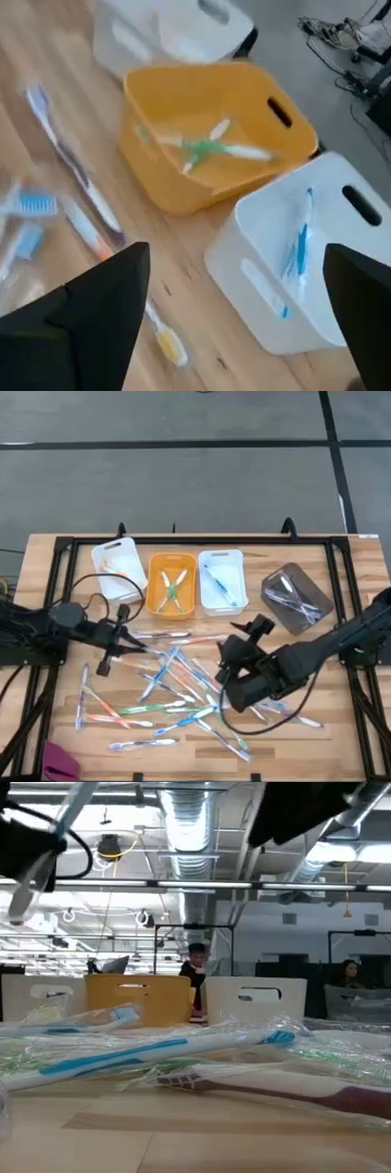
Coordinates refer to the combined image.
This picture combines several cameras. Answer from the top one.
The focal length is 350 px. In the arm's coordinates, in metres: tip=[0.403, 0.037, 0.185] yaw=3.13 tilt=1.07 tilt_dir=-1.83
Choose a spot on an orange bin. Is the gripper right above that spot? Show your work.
Orange bin: pixel (204, 130)
Where the gripper would land: (108, 376)
Gap right in the picture ≈ 0.072 m
Gap up in the picture ≈ 0.284 m
Picture right, in the arm's axes = (cos(yaw), sin(yaw)) = (cos(3.13), sin(3.13)) = (-1.000, 0.012)
Picture up, in the arm's axes = (-sin(yaw), cos(yaw)) = (-0.012, -1.000)
Move = gap right · picture right + gap up · picture up = 0.072 · (-1.000, 0.012) + 0.284 · (-0.012, -1.000) = (-0.075, -0.283) m
New position = tip + move = (0.403, 0.037) + (-0.075, -0.283) = (0.328, -0.246) m
Distance to move = √((-0.075)² + (-0.283)²) = 0.293 m
Lined up (within 0.02 m)? 0.293 ≥ 0.02, so no
